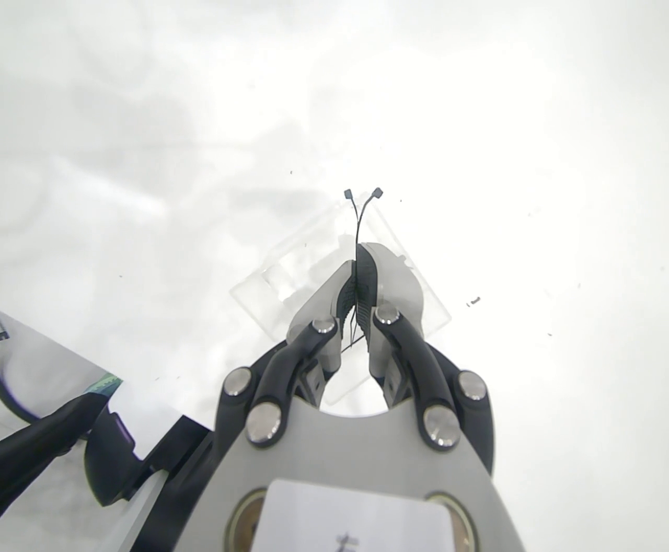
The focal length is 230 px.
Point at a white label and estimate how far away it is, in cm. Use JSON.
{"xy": [303, 516], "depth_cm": 4.3}
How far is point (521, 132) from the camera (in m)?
0.166
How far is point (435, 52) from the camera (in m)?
0.152
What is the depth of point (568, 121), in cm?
16.8
